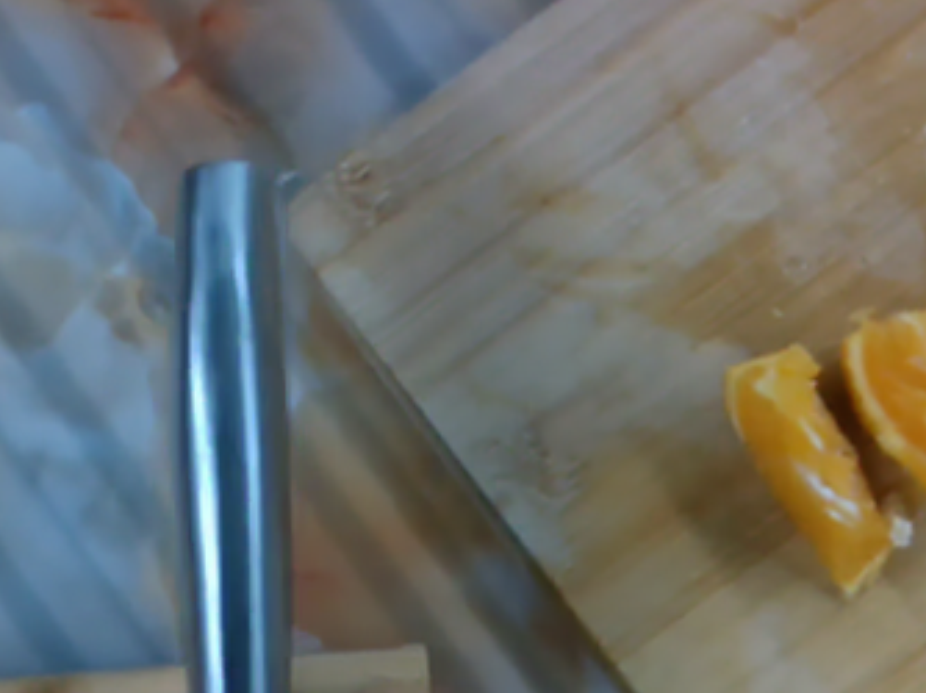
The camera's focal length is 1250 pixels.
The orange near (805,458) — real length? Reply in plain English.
59 mm or so.
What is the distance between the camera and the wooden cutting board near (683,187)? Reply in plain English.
About 303 mm from the camera.
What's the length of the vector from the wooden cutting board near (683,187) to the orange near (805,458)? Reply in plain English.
Somewhere around 72 mm.
